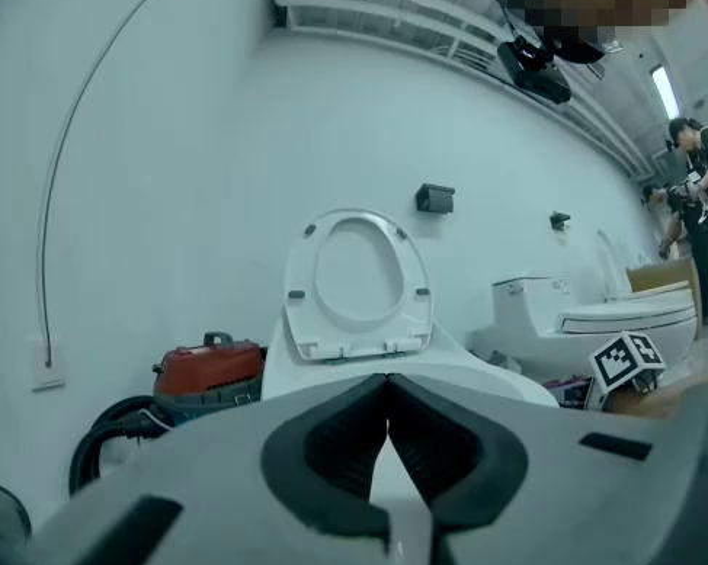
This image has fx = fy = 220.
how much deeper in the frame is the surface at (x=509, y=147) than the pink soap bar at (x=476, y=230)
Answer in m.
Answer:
not in view
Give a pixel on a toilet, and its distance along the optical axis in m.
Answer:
(x=355, y=318), 0.501 m
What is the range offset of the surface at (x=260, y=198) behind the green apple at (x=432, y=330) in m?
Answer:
not found
